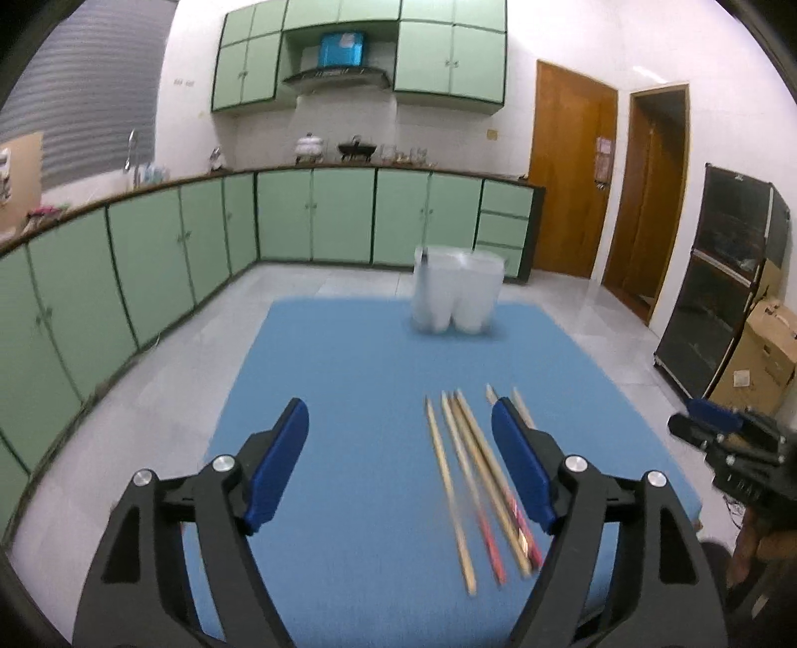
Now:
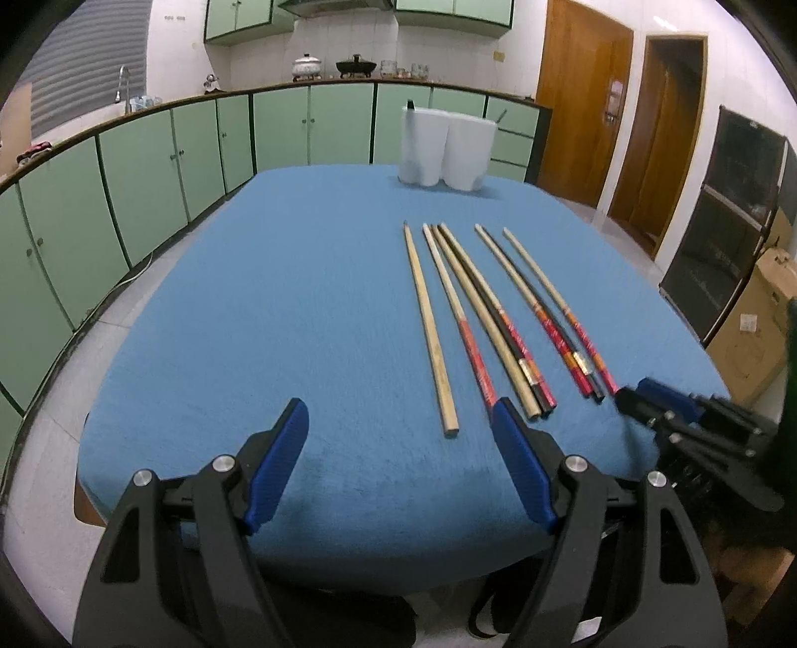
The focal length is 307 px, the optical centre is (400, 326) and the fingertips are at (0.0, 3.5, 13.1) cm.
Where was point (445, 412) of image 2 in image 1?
[467, 581]
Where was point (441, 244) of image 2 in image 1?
[458, 419]
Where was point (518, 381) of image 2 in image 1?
[517, 551]
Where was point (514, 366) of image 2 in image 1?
[515, 539]
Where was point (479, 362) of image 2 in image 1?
[490, 538]
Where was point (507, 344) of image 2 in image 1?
[511, 520]
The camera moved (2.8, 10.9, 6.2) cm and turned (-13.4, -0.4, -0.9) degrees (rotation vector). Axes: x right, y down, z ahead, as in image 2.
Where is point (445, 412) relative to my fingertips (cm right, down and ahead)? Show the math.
Match in image 1: (467, 581)
Lens distortion: too large to triangulate
Estimated depth ≈ 15.2 cm
Right of the camera ≈ 2.3 cm
Down from the camera ≈ 4.4 cm
Offset = (right, down, depth) - fingertips = (2.3, 4.4, 15.2) - (0.0, 3.5, 13.1) = (2.3, 0.9, 2.1) cm
Between the fingers? no
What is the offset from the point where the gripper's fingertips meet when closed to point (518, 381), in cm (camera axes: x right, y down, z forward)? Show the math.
Match in image 1: (517, 551)
Lens distortion: too large to triangulate
Estimated depth ≈ 17.0 cm
Right of the camera ≈ 7.0 cm
Down from the camera ≈ 3.2 cm
Offset = (right, down, depth) - fingertips = (7.0, 3.2, 17.0) - (0.0, 3.5, 13.1) = (7.0, -0.3, 3.9) cm
Between the fingers? no
